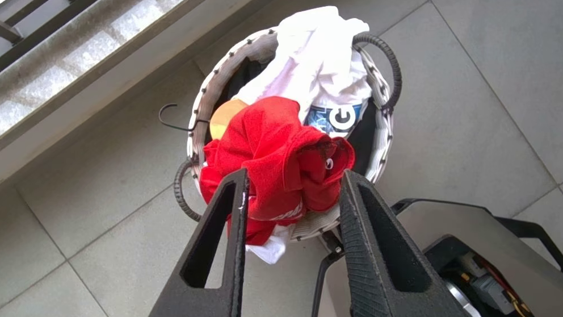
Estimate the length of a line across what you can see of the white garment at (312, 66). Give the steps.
Physical span: about 18.2 cm
Endpoints: (278, 46), (366, 99)
Span in pixels = sqrt((366 - 278)^2 + (99 - 46)^2) = 103 px
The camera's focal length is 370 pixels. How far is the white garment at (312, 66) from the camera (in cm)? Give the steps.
Depth = focal length * physical span / span in pixels = 370 * 18.2 / 103 = 65.4 cm
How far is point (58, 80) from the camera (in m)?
0.742
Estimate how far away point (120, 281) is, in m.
1.077
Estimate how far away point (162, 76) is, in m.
1.018
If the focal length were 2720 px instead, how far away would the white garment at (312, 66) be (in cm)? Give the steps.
Depth = focal length * physical span / span in pixels = 2720 * 18.2 / 103 = 480.6 cm
